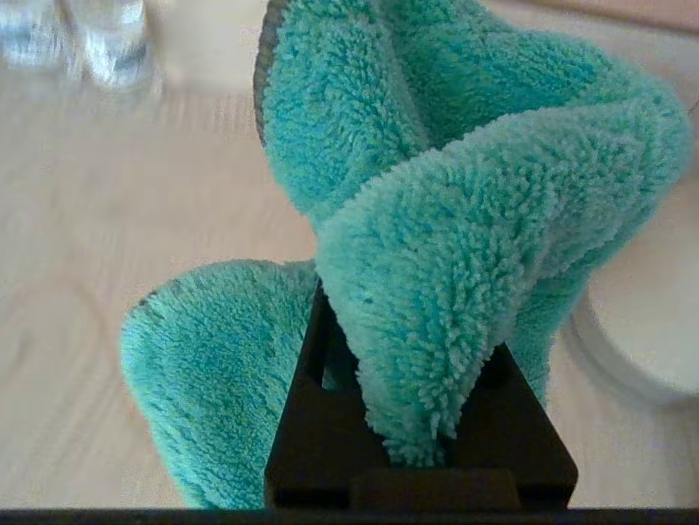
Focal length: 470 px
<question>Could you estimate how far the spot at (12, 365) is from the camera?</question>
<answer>Approximately 34.7 cm.</answer>
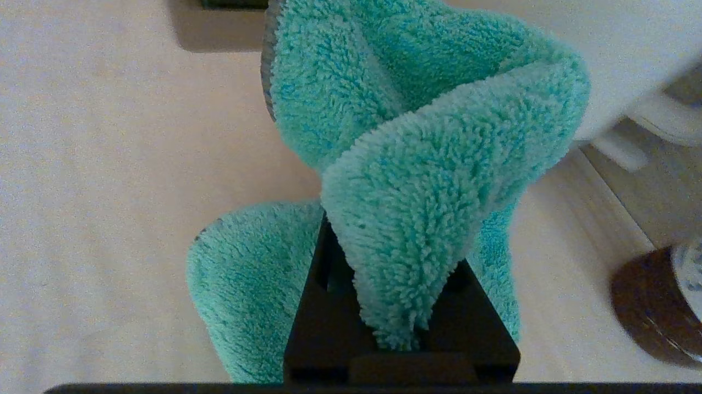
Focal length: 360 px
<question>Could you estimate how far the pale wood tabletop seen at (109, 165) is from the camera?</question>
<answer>Approximately 16.8 cm.</answer>
